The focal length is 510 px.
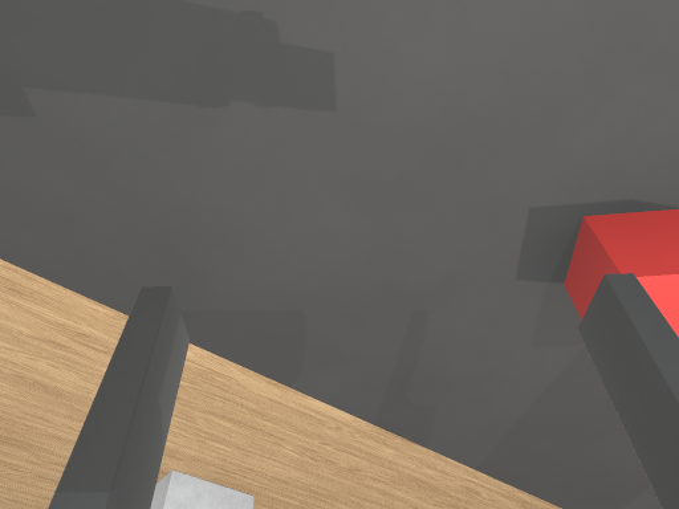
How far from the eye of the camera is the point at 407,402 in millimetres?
260

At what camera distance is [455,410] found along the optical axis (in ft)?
0.871

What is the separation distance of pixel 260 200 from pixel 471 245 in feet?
0.266

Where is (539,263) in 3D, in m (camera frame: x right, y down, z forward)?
(0.079, 0.003, 0.199)

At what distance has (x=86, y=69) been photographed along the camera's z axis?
5.81 inches

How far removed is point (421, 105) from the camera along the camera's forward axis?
6.15 inches

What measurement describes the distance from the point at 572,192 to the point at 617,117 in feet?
0.095

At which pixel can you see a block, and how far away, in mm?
(629,252), 167 mm

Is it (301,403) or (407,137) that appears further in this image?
(301,403)

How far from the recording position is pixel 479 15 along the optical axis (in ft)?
0.458

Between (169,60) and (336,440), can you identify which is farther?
(336,440)

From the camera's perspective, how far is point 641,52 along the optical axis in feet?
0.482

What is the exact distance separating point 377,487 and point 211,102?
7.814ft

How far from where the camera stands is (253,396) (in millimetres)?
1800

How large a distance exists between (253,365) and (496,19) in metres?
0.174

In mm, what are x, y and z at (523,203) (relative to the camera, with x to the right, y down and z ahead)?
(66, -18, 181)

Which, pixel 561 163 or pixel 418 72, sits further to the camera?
pixel 561 163

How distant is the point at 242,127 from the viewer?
0.526 feet
